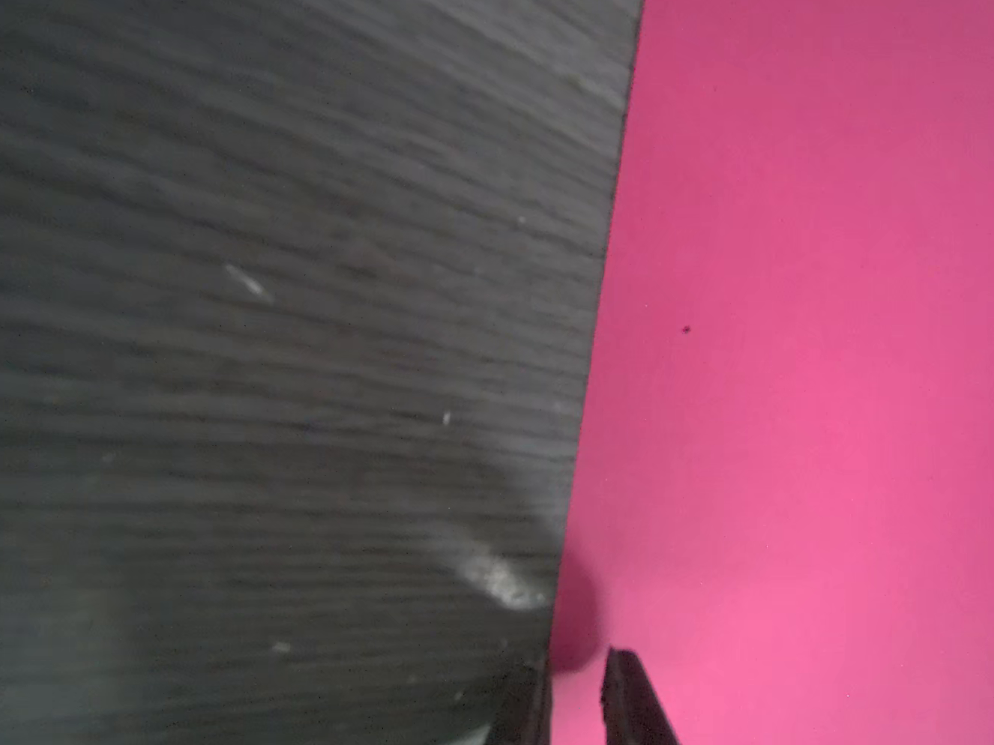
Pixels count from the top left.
am I lined up on the pink paper seen at (849, 355) to within 40 mm
(Y/N) N
find the forward offset of the pink paper seen at (849, 355) from the fingertips along the gripper's axis 37 mm
